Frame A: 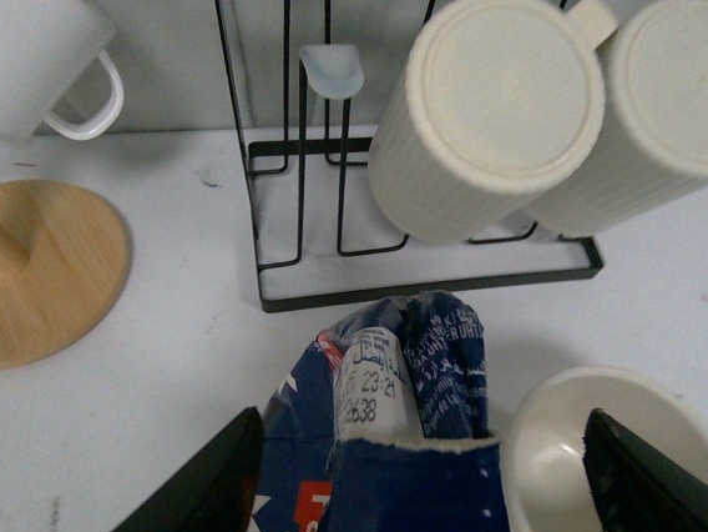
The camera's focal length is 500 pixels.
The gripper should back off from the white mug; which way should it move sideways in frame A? left
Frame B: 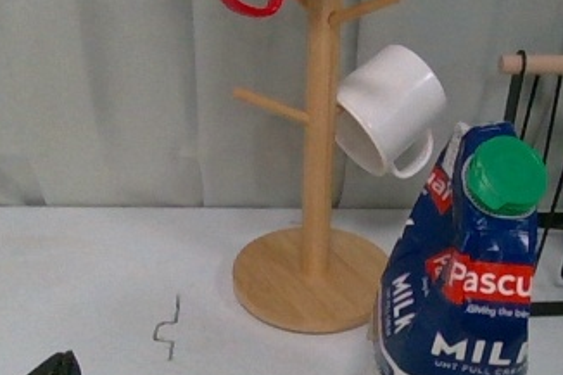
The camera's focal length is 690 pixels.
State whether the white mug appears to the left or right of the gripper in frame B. right
